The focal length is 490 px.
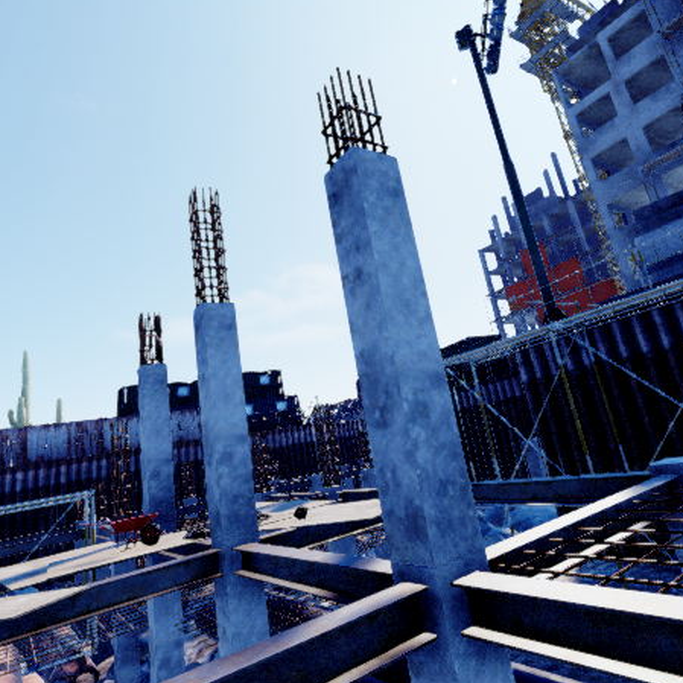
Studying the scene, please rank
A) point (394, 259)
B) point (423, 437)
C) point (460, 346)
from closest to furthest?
point (423, 437), point (394, 259), point (460, 346)

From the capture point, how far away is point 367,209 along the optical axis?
478cm

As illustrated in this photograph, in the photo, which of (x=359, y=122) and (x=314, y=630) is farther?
(x=359, y=122)

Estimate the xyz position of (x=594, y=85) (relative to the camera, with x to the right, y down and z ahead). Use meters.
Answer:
(22.45, -22.71, 40.13)

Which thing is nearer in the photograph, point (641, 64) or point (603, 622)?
point (603, 622)

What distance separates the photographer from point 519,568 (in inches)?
179

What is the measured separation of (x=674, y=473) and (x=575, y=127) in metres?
37.7

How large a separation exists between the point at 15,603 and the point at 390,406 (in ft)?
19.7

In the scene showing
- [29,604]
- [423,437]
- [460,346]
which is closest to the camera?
[423,437]

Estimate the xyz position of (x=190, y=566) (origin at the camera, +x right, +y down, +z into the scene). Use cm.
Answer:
(-232, 346, 809)

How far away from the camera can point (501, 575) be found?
160 inches

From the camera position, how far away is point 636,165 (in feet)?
108

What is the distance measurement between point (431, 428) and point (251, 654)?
2.16 meters

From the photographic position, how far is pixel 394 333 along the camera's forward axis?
179 inches

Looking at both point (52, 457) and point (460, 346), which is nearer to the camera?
point (460, 346)

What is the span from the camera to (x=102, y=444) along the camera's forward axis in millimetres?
32168

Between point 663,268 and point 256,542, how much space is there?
44.4 ft

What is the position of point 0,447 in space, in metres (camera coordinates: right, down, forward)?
(-19.31, 5.86, 29.44)

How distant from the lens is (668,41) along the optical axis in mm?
30380

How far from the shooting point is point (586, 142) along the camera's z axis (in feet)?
118

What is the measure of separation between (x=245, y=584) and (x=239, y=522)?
920mm

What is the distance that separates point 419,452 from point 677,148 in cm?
3538

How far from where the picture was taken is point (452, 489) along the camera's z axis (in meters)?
4.42
